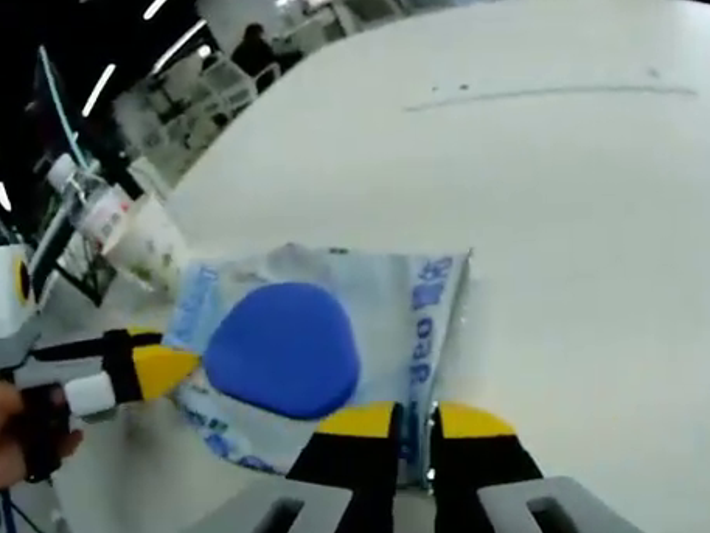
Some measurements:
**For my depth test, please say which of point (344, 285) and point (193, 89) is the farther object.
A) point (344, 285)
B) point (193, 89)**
B)

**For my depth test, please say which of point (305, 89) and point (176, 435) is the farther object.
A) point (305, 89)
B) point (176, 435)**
A)

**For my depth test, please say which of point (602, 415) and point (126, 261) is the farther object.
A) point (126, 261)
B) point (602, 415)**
A)

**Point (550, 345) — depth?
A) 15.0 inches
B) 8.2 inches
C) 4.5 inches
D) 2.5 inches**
C)

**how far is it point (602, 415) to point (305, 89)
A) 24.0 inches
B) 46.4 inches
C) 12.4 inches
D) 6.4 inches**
A)

